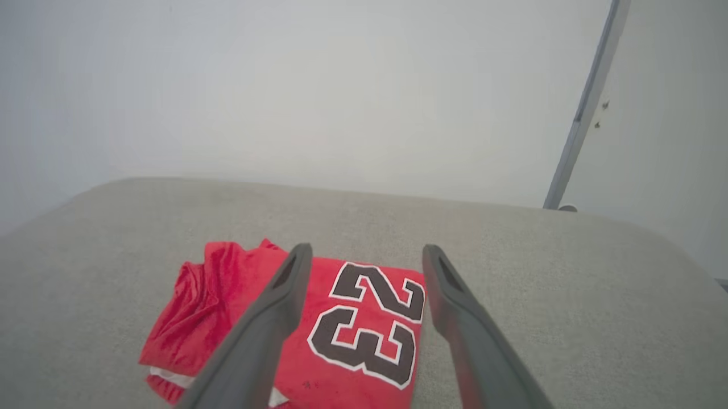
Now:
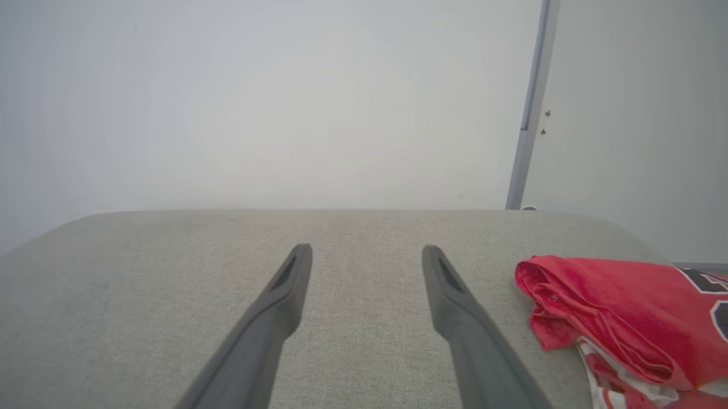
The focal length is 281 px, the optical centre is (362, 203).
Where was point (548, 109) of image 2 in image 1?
[606, 101]
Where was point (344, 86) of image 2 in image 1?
[382, 61]
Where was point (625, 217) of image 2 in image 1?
[674, 226]
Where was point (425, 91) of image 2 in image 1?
[470, 72]
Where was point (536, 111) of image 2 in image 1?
[592, 103]
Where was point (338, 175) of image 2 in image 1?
[367, 156]
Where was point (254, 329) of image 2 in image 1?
on the gripper
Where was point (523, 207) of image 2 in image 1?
[562, 204]
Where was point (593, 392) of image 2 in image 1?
out of view
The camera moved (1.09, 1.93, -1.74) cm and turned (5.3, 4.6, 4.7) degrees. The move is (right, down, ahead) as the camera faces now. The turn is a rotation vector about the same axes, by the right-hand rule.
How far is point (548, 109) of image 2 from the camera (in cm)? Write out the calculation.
Match in image 1: (606, 101)
Lens distortion: too large to triangulate
Estimated depth ≈ 55.6 cm
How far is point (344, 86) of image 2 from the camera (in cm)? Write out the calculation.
Match in image 1: (382, 61)
Lens distortion: small
With the camera's turn undone = (382, 61) rotated by (-5.3, -4.6, -4.7) degrees = (349, 92)
Disparity in y = 92 - 86 = 6 px, too small to triangulate
Estimated depth ≈ 56.5 cm
